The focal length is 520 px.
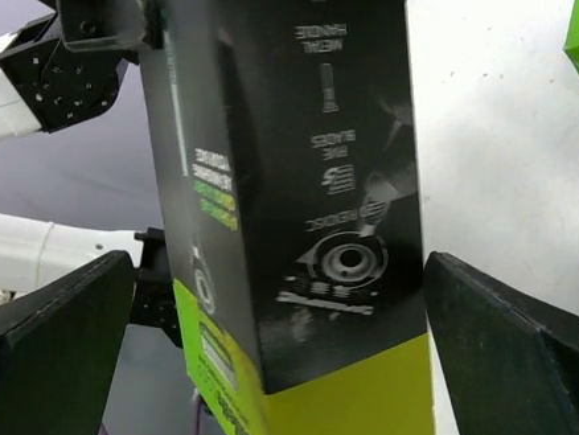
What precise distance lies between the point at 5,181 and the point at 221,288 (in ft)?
2.165

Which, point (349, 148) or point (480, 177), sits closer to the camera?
point (349, 148)

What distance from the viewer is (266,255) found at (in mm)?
126

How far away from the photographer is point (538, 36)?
42.0cm

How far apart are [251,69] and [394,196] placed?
5.0cm

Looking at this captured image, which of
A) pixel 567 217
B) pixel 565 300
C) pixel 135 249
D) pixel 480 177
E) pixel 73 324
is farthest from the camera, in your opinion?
pixel 135 249

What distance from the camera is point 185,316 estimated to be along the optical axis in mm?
200

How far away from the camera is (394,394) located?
0.493 feet

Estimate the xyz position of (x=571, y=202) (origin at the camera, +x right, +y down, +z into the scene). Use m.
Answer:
(0.179, -0.009, 0.332)

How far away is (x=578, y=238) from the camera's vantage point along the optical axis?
0.318 metres

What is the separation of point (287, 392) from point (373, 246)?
43 mm

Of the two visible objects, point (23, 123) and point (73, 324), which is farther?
point (23, 123)

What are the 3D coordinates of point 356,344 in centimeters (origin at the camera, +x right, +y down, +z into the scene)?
(1.8, 3.4, 14.2)

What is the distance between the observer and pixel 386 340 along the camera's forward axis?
0.146 meters

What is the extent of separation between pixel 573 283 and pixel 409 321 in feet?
0.685

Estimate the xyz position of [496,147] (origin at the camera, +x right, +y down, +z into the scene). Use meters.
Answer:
(0.161, -0.055, 0.405)

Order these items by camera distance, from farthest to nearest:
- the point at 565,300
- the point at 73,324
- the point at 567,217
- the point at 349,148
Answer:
1. the point at 567,217
2. the point at 565,300
3. the point at 349,148
4. the point at 73,324

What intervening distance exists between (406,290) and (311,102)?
0.059m

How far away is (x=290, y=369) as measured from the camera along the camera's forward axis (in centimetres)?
13.5

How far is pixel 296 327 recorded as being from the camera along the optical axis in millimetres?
133

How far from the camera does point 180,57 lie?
13.9 centimetres

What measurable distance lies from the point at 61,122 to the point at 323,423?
277mm

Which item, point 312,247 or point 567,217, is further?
point 567,217
